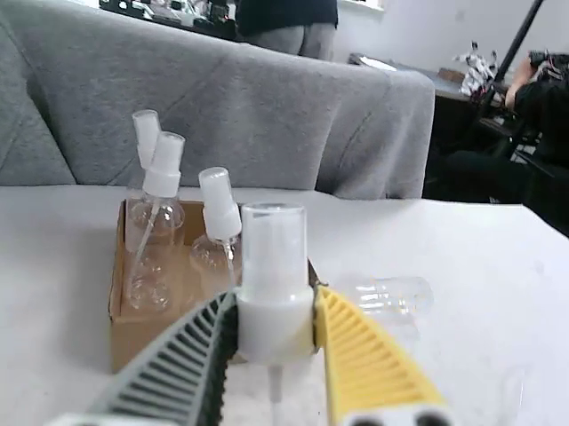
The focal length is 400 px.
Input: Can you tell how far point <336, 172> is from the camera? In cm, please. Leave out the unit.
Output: 55
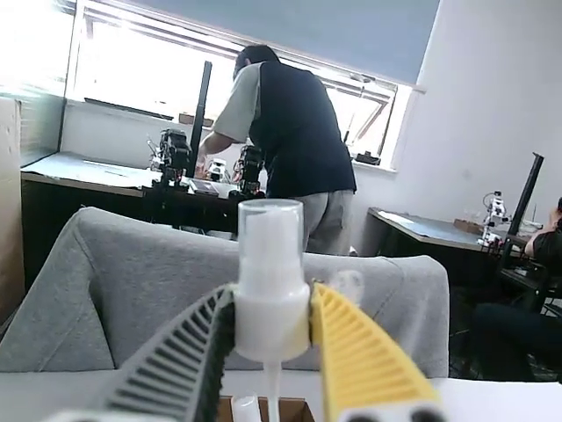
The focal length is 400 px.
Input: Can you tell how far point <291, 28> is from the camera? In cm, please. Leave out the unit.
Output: 203
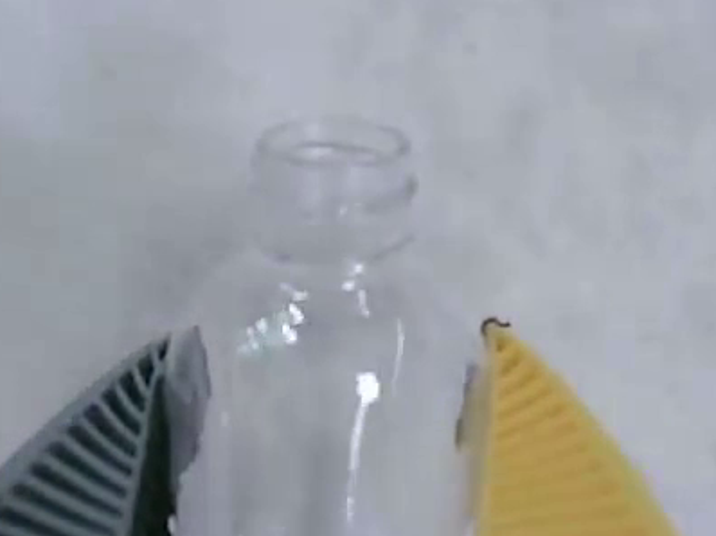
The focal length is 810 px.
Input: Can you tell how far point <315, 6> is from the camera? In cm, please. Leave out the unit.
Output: 14
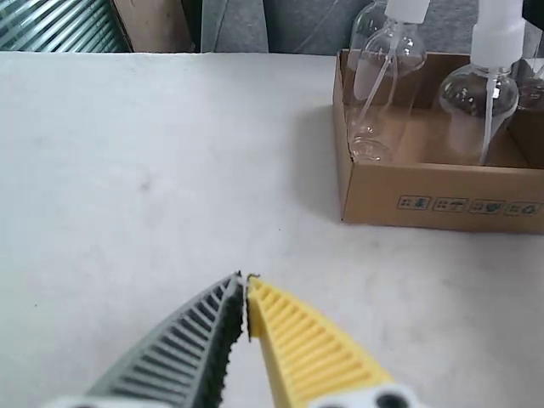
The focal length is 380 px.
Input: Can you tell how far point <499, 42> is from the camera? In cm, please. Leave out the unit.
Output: 18
